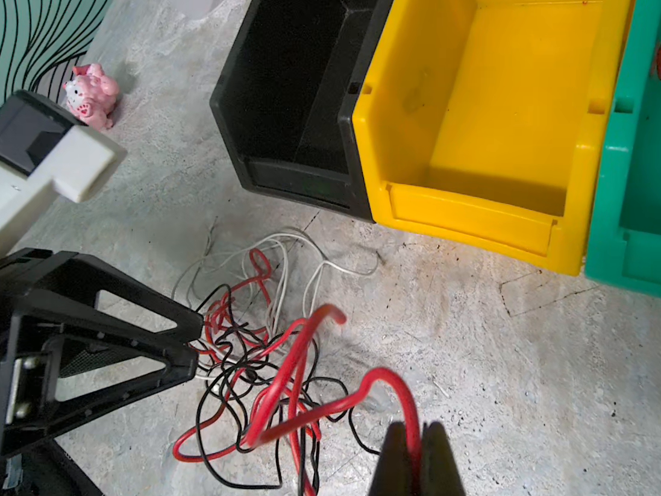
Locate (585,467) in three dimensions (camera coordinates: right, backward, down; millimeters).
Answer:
(122, -183, 99)

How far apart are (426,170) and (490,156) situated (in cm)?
4.3

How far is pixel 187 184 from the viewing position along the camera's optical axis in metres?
0.413

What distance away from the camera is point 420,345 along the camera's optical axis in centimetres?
24.4

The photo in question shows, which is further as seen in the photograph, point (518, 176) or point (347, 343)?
point (347, 343)

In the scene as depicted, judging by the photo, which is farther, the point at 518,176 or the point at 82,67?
the point at 82,67

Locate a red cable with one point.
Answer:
(299, 356)

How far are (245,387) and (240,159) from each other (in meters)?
0.151

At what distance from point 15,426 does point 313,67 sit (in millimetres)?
265

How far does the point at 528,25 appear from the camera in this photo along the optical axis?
241 mm

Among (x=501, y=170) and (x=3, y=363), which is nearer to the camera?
(x=3, y=363)

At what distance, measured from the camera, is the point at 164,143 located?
451 mm

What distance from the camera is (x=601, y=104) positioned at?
0.138 metres

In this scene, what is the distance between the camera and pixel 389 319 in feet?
0.853

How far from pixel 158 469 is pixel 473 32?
376 millimetres

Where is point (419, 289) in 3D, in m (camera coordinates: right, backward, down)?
(0.057, -0.252, 0.024)

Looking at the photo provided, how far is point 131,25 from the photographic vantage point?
560 millimetres

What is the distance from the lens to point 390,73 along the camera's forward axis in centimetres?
21.0
